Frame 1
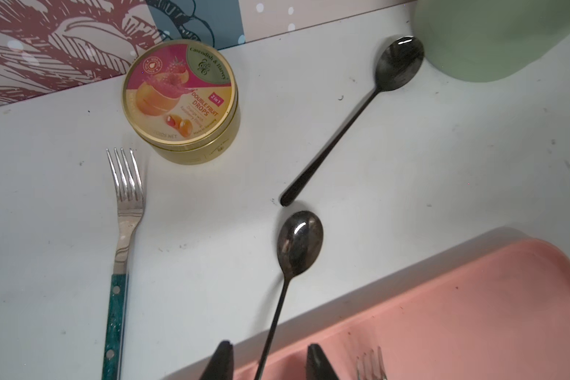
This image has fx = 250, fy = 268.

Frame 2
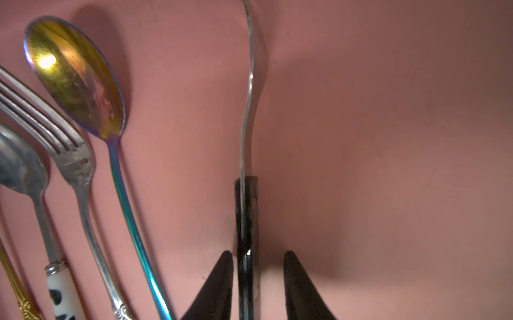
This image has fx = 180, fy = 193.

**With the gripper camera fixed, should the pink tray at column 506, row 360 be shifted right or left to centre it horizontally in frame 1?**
left

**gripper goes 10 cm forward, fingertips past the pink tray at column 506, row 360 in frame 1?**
yes

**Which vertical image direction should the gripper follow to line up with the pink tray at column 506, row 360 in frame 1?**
down

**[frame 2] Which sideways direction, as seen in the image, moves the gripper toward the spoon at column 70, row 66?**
left

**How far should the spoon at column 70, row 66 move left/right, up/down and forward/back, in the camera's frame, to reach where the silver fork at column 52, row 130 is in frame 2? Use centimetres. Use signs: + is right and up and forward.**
(-3.2, -2.5, 2.1)

